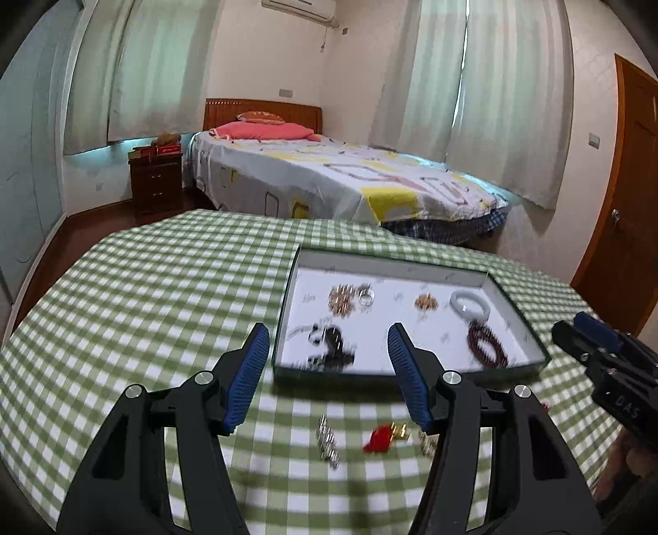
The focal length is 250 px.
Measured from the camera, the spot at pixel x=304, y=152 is 116.2 cm away.
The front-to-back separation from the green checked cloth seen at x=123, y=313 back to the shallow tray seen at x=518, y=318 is 6.1 cm.
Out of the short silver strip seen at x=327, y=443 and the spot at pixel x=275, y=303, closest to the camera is the short silver strip seen at x=327, y=443.
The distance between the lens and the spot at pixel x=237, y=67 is 178.6 cm.
